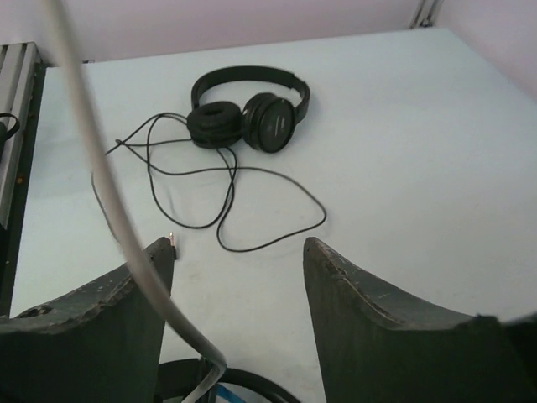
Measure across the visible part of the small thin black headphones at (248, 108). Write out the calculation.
Actual size ≈ 15.1 cm
Edge pixels: (191, 103), (305, 113)
Size in the image = √((305 − 191)² + (113 − 103)²) = 114 px
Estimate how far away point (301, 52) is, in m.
0.593
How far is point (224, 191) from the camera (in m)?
0.410
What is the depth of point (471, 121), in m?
0.495
